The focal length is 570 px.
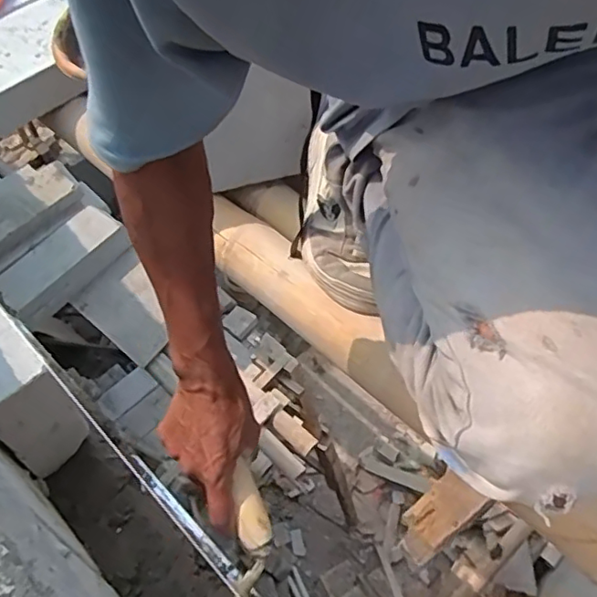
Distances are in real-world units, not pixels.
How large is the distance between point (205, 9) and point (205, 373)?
0.312 m

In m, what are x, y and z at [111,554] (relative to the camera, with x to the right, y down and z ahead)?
(-0.200, 0.270, 0.615)

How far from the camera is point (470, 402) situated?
1.127 feet

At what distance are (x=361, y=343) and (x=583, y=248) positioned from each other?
12.95 inches

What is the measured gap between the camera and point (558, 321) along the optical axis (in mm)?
325

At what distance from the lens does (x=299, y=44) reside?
0.287 m

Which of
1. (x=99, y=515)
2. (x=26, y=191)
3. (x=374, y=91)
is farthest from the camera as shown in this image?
(x=26, y=191)

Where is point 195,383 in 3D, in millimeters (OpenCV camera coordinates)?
(-90, 73, 497)

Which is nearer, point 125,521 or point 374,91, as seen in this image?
point 374,91

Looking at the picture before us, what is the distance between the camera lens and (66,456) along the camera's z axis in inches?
25.78

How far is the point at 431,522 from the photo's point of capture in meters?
0.536

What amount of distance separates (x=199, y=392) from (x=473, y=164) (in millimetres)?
291

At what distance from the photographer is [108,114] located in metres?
0.328

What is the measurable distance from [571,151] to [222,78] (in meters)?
0.238

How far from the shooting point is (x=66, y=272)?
224.8 centimetres

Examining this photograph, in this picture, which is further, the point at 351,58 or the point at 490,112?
the point at 490,112

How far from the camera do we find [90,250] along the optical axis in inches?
91.42

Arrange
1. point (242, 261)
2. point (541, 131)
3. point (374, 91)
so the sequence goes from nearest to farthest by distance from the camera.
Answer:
1. point (374, 91)
2. point (541, 131)
3. point (242, 261)

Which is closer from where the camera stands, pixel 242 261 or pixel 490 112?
pixel 490 112

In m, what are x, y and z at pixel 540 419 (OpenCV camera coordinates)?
(0.124, 0.061, 0.311)

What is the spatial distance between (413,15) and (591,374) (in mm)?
205

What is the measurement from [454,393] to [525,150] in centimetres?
16.5

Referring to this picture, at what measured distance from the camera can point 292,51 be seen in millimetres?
292
